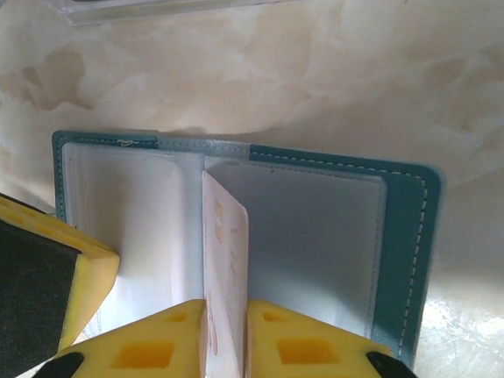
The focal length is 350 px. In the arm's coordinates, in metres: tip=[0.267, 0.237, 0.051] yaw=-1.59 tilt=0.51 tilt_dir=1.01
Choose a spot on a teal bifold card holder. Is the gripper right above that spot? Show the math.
Teal bifold card holder: at (323, 236)
Going straight down, the gripper lands at: (269, 263)
Offset right in the image: about 0.019 m
Offset up in the image: about 0.012 m
Image right, in the arm's axes = (cos(yaw), sin(yaw)) = (cos(-1.59), sin(-1.59)) = (-0.019, -1.000)
Image up, in the arm's axes = (-sin(yaw), cos(yaw)) = (1.000, -0.019)
Move = offset right * image right + offset up * image up = 0.019 * (-0.019, -1.000) + 0.012 * (1.000, -0.019) = (0.012, -0.019) m
Target = tip + move = (0.267, 0.237) + (0.012, -0.019) = (0.279, 0.218) m
Length of the move = sqrt(0.012^2 + (-0.019)^2) = 0.022 m
Lined up (within 0.02 m)? 0.022 >= 0.02, so no
